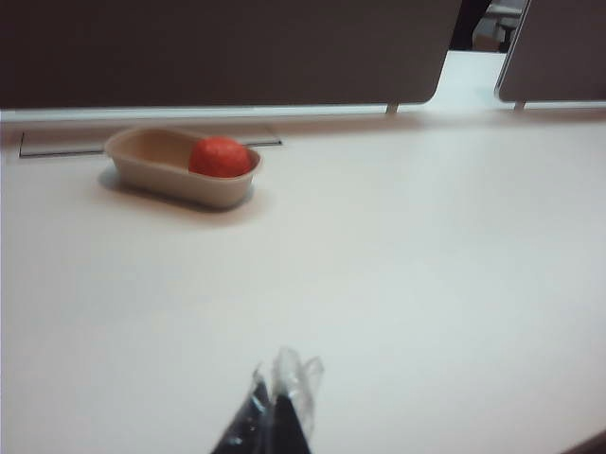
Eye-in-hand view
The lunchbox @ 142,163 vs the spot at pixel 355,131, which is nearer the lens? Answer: The lunchbox @ 142,163 is closest.
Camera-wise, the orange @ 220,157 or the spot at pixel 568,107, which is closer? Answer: The orange @ 220,157.
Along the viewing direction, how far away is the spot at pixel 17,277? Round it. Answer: I'd estimate 0.38m.
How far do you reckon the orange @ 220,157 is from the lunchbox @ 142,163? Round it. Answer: Around 0.09m.
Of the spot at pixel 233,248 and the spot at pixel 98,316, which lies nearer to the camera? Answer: The spot at pixel 98,316 is closer to the camera.
